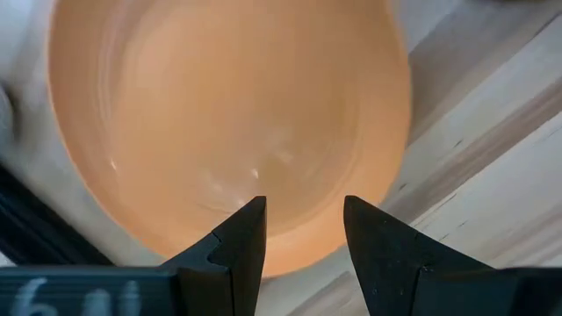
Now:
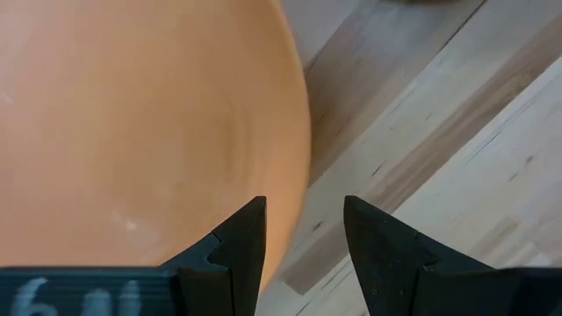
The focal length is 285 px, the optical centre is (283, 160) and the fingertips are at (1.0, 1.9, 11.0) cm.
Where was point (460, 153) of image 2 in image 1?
[530, 137]
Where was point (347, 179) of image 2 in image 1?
[436, 145]
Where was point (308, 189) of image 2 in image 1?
[406, 149]
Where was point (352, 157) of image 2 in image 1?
[441, 129]
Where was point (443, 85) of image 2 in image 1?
[527, 72]
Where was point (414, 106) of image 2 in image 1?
[497, 89]
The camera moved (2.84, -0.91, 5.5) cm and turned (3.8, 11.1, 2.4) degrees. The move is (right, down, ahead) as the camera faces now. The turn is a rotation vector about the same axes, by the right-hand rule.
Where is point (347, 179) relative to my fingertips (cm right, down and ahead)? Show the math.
In image 1: (436, 145)
Lens distortion: small
Corrected for the turn = (436, 145) rotated by (-3.8, -11.1, -2.4) degrees = (370, 160)
Parallax in x = 370 - 347 = 23 px
Pixels from centre = 370 - 283 = 87 px
Depth = (focal length * move right - pixels from centre * move ahead) / parallax = (285 * 2.84 - 87 * 5.5) / 23 = (809.4 - 478.5) / 23 = 330.9 / 23 = 14.4 cm
Right of the camera = (x - centre x) * depth / focal length = (347 - 283) * 14.4 / 285 = 3.2 cm
Down from the camera = (y - centre y) * depth / focal length = (179 - 160) * 14.4 / 285 = 1.0 cm
Offset = (right, down, depth) - fingertips = (3.2, 1.0, 14.4) - (1.0, 1.9, 11.0) = (2.2, -0.9, 3.4) cm
Is that point where the fingertips would close? no
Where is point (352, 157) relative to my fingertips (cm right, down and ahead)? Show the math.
In image 1: (441, 129)
Lens distortion: small
Corrected for the turn = (441, 129) rotated by (-3.8, -11.1, -2.4) degrees = (374, 145)
Parallax in x = 374 - 352 = 22 px
Pixels from centre = 374 - 283 = 91 px
Depth = (focal length * move right - pixels from centre * move ahead) / parallax = (285 * 2.84 - 91 * 5.5) / 22 = (809.4 - 500.5) / 22 = 308.9 / 22 = 14.0 cm
Right of the camera = (x - centre x) * depth / focal length = (352 - 283) * 14.0 / 285 = 3.4 cm
Down from the camera = (y - centre y) * depth / focal length = (157 - 160) * 14.0 / 285 = -0.1 cm
Offset = (right, down, depth) - fingertips = (3.4, -0.1, 14.0) - (1.0, 1.9, 11.0) = (2.4, -2.0, 3.0) cm
Is that point where the fingertips would close? no
